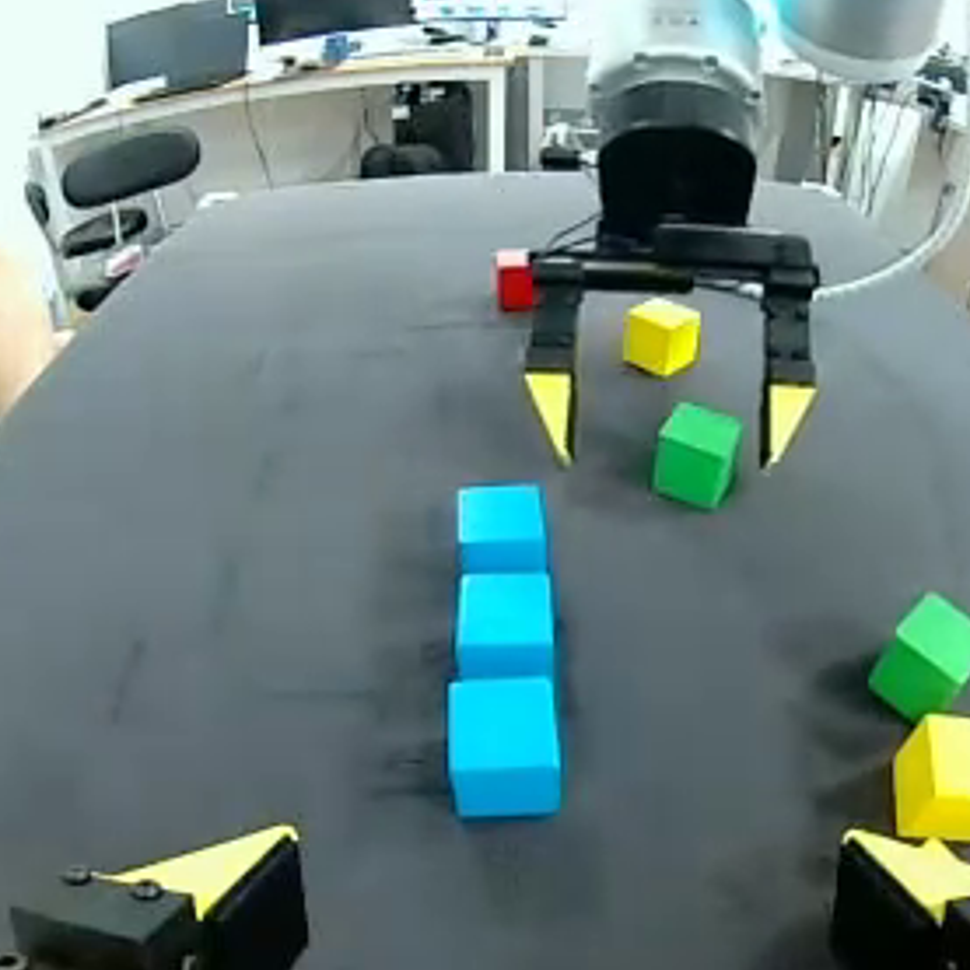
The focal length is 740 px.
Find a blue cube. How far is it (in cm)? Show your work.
Position in the image: (506, 747)
Endpoints: (506, 681), (506, 817)
Size in pixels = 817 - 681 = 136 px
Real size ≈ 4.0 cm
Distance = focal length · real size / size in pixels = 740 · 4.0 / 136 = 21.8 cm
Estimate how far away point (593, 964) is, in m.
0.182
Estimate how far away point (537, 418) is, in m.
0.360
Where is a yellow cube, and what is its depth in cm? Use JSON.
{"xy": [957, 786], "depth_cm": 18.8}
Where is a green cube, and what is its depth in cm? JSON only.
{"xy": [940, 642], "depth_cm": 22.6}
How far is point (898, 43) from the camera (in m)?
0.293
